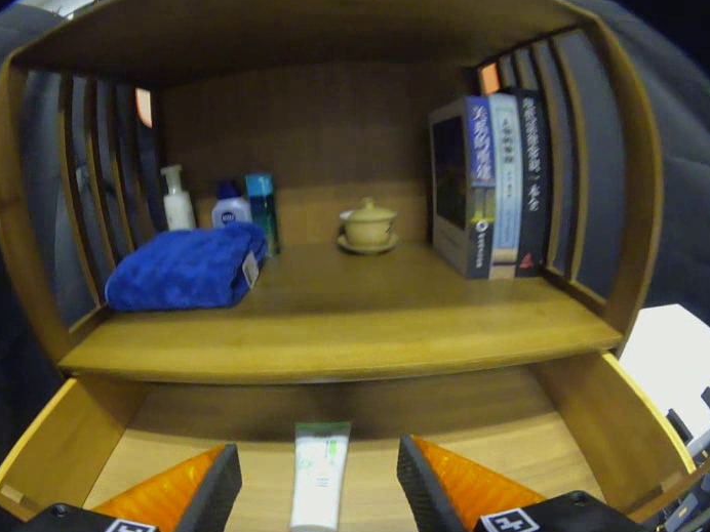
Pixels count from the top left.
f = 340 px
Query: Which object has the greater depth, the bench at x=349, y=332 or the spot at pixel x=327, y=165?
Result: The spot at pixel x=327, y=165
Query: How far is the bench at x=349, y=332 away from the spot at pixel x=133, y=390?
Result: Roughly 27.2 cm
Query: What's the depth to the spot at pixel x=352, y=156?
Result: Roughly 55.3 cm
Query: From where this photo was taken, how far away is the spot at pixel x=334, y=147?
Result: Roughly 54.8 cm
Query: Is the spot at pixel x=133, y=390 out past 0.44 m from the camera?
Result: Nope
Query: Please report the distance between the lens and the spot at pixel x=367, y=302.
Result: Roughly 34.7 cm
